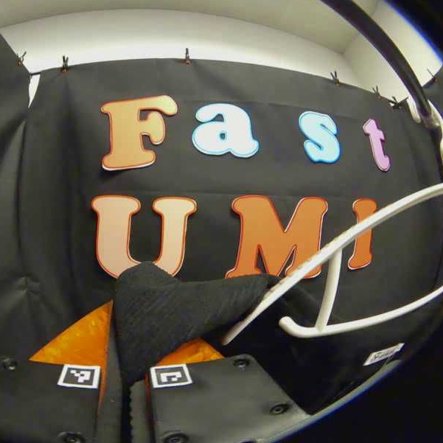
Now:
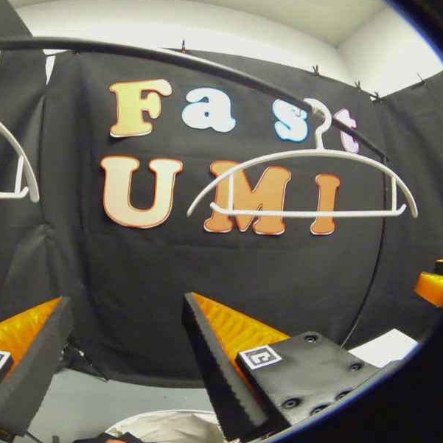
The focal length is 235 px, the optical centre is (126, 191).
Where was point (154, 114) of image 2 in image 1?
[157, 139]
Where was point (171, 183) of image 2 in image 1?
[182, 229]
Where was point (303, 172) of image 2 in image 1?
[340, 200]
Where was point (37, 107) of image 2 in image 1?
[16, 135]
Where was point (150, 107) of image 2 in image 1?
[151, 131]
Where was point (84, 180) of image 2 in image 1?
[73, 224]
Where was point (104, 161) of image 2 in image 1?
[96, 203]
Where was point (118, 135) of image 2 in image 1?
[112, 168]
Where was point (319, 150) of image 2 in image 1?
moved
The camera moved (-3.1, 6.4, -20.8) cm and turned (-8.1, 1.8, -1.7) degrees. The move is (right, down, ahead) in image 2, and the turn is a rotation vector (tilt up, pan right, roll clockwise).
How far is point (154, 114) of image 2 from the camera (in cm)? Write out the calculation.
Match in image 1: (157, 139)
Lens distortion: too large to triangulate
Estimated depth ≈ 94.6 cm
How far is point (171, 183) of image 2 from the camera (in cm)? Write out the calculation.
Match in image 1: (182, 229)
Lens distortion: too large to triangulate
Estimated depth ≈ 88.1 cm
